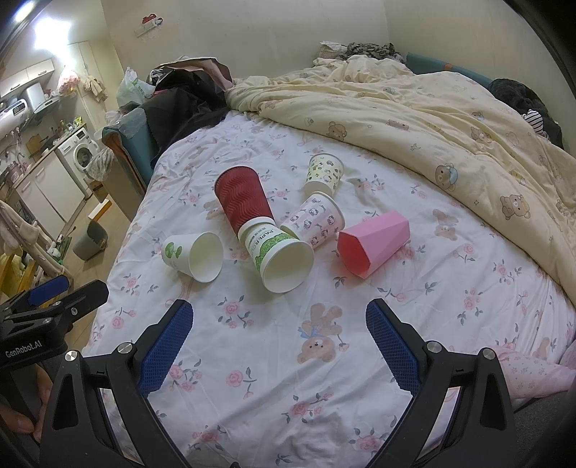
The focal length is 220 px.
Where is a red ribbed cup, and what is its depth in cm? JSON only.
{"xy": [243, 201], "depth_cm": 32.9}
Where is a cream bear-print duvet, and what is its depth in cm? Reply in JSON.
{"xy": [432, 118], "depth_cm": 42.1}
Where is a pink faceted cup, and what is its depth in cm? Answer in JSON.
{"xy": [374, 241], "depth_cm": 25.0}
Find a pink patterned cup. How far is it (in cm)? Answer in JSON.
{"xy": [316, 219], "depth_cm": 28.7}
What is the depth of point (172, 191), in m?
0.482
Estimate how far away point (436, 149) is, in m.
0.327
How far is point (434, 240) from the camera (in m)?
0.276
